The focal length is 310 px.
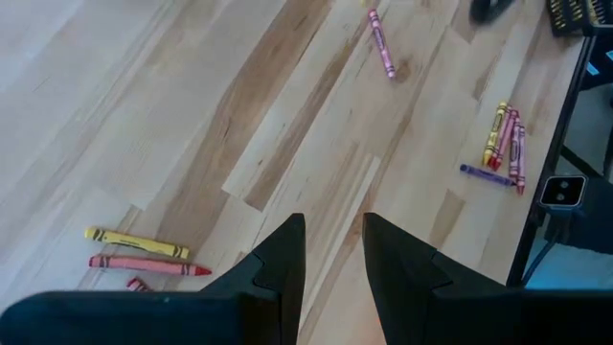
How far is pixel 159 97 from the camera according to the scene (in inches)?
10.80

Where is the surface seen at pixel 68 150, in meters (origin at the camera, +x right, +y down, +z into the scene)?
(-0.194, -0.019, 0.248)

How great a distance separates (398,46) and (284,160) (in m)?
0.199

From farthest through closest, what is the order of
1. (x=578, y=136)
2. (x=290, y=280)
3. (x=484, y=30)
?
(x=578, y=136) → (x=484, y=30) → (x=290, y=280)

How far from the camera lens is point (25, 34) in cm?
24.5

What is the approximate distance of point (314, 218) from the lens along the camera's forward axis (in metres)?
0.312

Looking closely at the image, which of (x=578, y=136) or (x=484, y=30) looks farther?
(x=578, y=136)

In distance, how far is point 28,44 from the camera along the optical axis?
0.245 m

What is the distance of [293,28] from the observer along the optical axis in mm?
323

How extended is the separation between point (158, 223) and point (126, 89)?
0.390 feet

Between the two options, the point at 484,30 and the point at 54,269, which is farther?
the point at 484,30

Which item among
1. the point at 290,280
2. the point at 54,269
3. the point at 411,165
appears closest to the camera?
the point at 290,280

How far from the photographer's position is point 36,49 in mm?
247

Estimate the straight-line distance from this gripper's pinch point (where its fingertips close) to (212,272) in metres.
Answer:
0.203

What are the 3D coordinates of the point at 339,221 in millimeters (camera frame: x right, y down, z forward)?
(32, 48, 321)

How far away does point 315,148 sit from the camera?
1.048 ft

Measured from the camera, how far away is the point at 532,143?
42.7cm

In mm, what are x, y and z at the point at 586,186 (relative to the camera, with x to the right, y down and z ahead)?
(339, 14, 374)

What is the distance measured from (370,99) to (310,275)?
199 mm

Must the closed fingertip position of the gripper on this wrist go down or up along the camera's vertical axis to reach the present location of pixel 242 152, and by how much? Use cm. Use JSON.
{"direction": "up", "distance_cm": 4.0}

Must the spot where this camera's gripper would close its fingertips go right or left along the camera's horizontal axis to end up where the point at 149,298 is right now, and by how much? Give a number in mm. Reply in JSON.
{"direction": "left", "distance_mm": 28}

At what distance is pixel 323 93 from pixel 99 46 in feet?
0.677

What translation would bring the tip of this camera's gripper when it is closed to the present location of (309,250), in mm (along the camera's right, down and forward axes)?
(-9, 56, 198)

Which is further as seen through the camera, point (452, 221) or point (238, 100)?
point (452, 221)

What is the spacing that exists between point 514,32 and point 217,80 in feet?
1.382

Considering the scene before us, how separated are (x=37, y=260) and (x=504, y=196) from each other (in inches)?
19.37

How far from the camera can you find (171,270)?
10.32 inches
